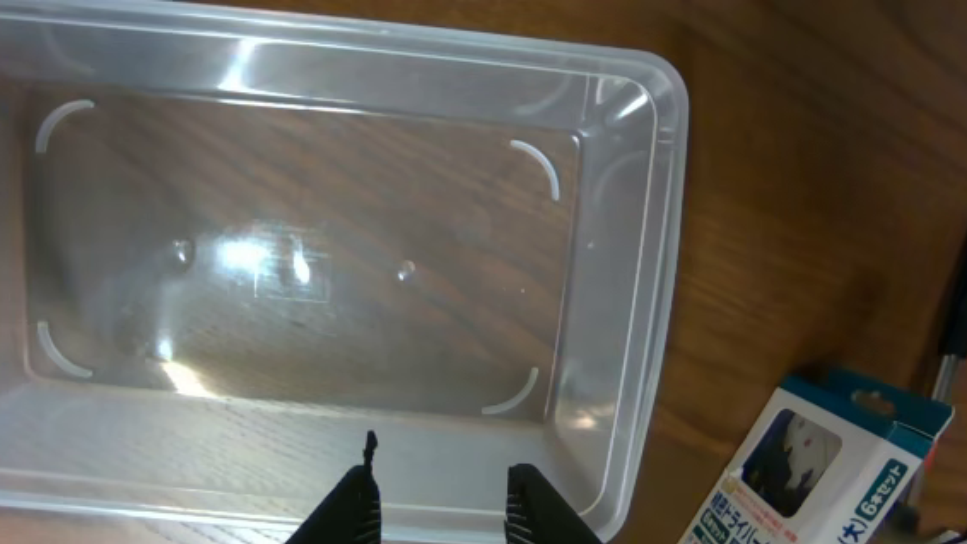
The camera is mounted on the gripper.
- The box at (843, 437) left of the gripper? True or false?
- False
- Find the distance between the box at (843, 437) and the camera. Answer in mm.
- Around 249 mm
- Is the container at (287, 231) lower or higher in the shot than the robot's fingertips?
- Higher
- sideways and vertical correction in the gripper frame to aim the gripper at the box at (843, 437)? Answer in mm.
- Right: 181 mm, then down: 86 mm
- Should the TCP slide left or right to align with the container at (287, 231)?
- Left
